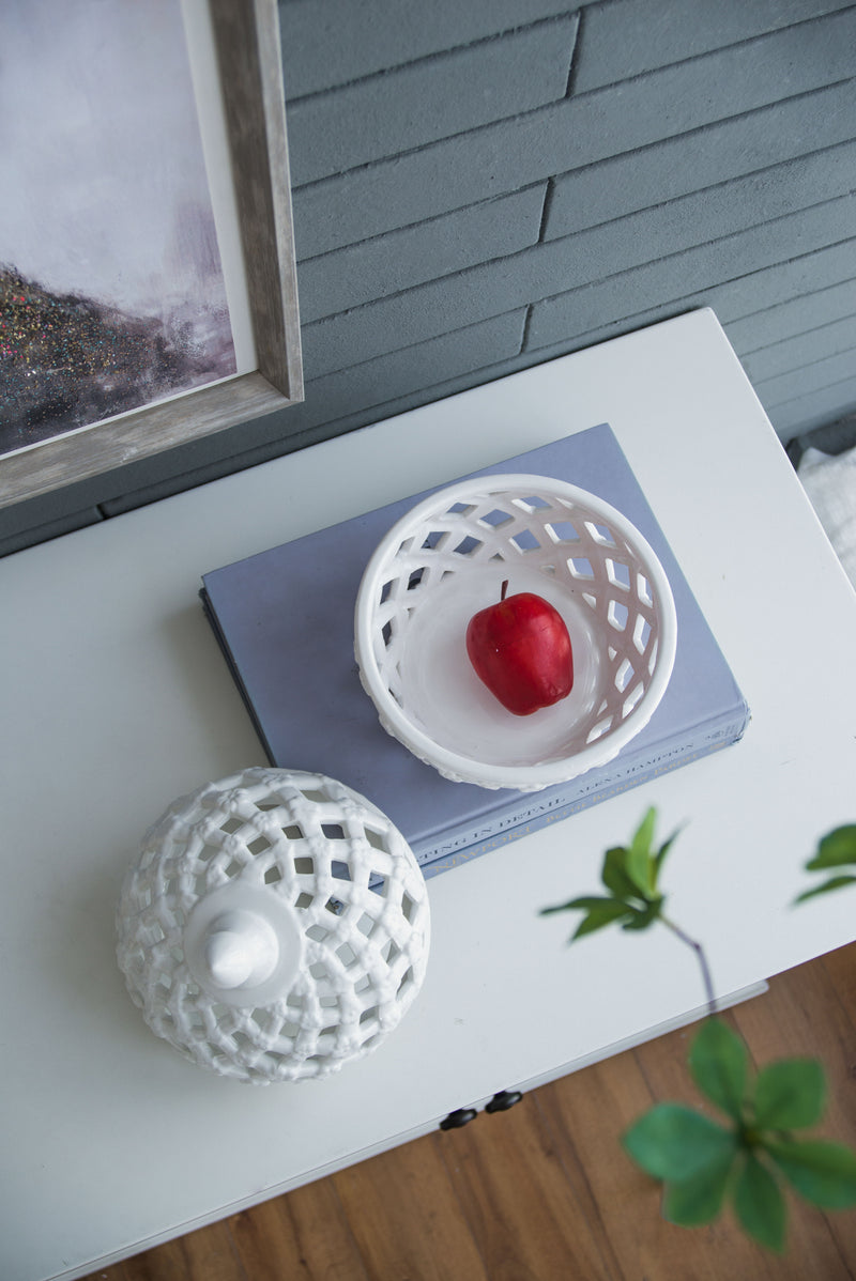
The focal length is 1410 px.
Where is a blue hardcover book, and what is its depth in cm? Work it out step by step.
Position in the image: (344, 724)
Endpoints: (228, 662), (739, 693)
Span in the image = √((739 - 228)² + (693 - 662)²) = 512 px
Real span ≈ 33.9 cm
Depth = focal length · real span / span in the image = 1410 · 33.9 / 512 = 93.4 cm
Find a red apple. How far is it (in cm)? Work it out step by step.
Position in the image: (522, 652)
Endpoints: (503, 583), (545, 706)
Span in the image = √((545 - 503)² + (706 - 583)²) = 130 px
Real span ≈ 7.8 cm
Depth = focal length · real span / span in the image = 1410 · 7.8 / 130 = 84.6 cm
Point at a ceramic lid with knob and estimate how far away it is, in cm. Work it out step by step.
Position in the image: (273, 925)
Endpoints: (166, 1037), (381, 813)
Span in the image = √((381 - 166)² + (1037 - 813)²) = 310 px
Real span ≈ 17.7 cm
Depth = focal length · real span / span in the image = 1410 · 17.7 / 310 = 80.5 cm
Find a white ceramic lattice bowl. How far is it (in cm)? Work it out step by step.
Position in the image: (468, 582)
Endpoints: (355, 635), (675, 620)
Span in the image = √((675 - 355)² + (635 - 620)²) = 320 px
Real span ≈ 20.2 cm
Depth = focal length · real span / span in the image = 1410 · 20.2 / 320 = 89.0 cm
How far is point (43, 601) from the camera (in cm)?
98.3
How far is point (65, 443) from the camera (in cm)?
88.7
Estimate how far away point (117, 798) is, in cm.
94.4
